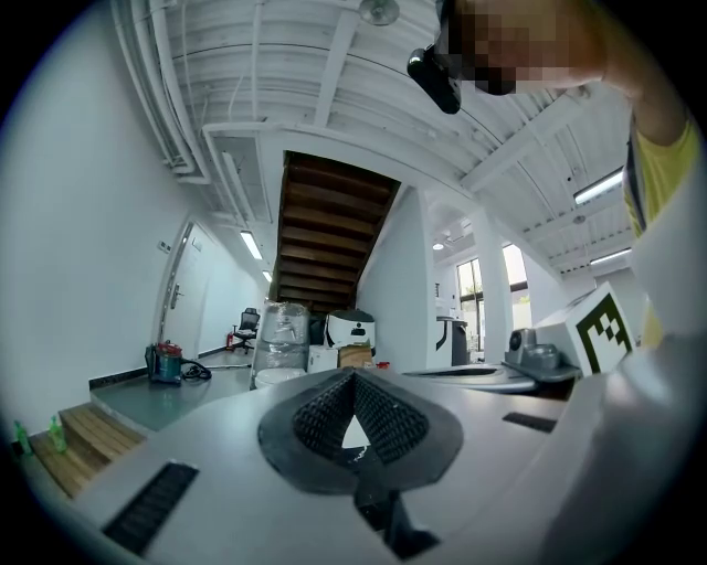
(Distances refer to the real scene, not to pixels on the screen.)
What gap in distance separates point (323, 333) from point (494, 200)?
3032 mm

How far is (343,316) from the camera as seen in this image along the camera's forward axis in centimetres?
180.6

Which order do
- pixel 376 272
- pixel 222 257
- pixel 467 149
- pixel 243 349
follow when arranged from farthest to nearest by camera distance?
pixel 243 349 > pixel 222 257 > pixel 376 272 > pixel 467 149

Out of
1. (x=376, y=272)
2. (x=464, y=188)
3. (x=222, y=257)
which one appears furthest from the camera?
(x=222, y=257)

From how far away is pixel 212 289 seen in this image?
2.596 meters

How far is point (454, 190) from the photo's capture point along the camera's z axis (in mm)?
1526

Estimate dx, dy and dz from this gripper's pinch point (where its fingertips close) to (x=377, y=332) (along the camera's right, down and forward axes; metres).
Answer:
(0.285, 0.570, 1.902)

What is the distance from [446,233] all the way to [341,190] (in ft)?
18.317

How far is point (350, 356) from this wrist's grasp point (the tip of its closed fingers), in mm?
1466

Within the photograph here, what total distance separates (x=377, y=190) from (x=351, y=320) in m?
1.485

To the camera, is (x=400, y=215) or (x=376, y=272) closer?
(x=400, y=215)

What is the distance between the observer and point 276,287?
8.282ft

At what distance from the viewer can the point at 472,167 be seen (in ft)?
4.660

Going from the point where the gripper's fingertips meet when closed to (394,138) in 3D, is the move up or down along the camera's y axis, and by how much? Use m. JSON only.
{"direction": "up", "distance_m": 1.445}

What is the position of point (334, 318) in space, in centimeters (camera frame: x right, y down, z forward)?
(-21.7, 39.8, 182.4)

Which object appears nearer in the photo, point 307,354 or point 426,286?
point 426,286

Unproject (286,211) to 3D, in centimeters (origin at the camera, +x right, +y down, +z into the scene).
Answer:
(-78.8, -84.4, 179.5)

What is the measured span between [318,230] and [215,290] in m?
2.489

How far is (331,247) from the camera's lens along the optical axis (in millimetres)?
2289

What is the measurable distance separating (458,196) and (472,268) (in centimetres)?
709.1

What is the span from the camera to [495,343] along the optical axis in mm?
1332

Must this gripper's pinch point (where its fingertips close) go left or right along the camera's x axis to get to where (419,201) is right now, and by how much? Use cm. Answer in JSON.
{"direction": "right", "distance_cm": 66.8}

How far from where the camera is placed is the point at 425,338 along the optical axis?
4.017 feet

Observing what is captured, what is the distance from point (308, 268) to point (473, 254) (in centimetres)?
766.7

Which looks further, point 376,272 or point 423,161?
point 376,272

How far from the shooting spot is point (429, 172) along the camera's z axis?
139.2cm

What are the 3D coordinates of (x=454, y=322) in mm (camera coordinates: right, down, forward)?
(1097, 437, 1626)
